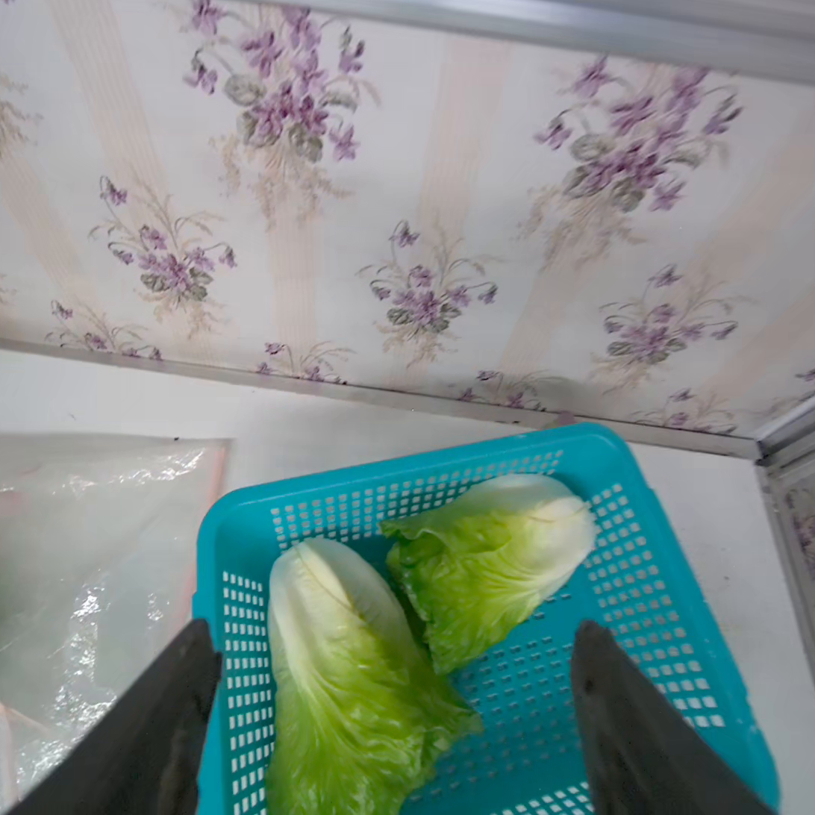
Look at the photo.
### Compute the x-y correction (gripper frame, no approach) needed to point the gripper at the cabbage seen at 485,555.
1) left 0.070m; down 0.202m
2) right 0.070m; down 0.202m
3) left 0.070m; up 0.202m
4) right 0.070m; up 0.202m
2) right 0.070m; down 0.202m

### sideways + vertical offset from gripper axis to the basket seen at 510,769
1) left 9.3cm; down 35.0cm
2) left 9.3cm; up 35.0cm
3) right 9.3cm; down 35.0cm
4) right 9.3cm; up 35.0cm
3) right 9.3cm; down 35.0cm

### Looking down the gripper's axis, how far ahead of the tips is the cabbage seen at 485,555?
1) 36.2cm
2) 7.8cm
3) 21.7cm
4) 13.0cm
3) 21.7cm

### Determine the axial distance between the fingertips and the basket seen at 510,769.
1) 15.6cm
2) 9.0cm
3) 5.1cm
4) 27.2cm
1) 15.6cm

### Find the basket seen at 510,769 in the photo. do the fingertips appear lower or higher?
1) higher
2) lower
1) higher

